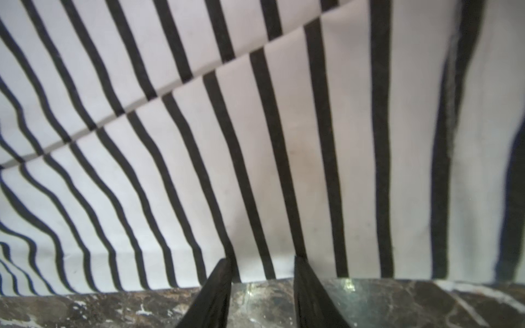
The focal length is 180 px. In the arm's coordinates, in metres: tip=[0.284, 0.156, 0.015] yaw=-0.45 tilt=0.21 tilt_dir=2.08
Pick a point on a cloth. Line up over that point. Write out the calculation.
Cloth: at (256, 132)
Going straight down, the gripper lands at: (264, 261)
Offset right in the image ≈ -0.004 m
Offset up in the image ≈ 0.064 m
Image right, in the arm's axes = (cos(yaw), sin(yaw)) = (cos(-0.45), sin(-0.45)) = (0.900, -0.435)
Image up, in the arm's axes = (-sin(yaw), cos(yaw)) = (0.435, 0.900)
Move = offset right × image right + offset up × image up = -0.004 × (0.900, -0.435) + 0.064 × (0.435, 0.900) = (0.024, 0.059) m
New position = tip + move = (0.284, 0.156) + (0.024, 0.059) = (0.308, 0.215) m
Length of the move = √(0.024² + 0.059²) = 0.064 m
Already lined up (within 0.02 m)? 0.064 ≥ 0.02, so no
